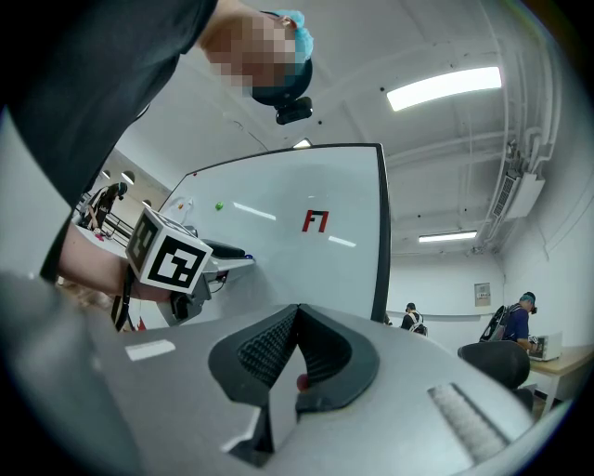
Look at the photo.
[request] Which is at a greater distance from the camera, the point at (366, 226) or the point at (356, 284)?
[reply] the point at (366, 226)
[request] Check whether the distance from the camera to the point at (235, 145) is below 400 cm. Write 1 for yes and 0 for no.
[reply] 1
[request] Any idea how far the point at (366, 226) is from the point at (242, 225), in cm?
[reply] about 29.8 cm
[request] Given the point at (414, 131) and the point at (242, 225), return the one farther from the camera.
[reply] the point at (414, 131)
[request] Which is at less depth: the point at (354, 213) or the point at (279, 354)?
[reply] the point at (279, 354)
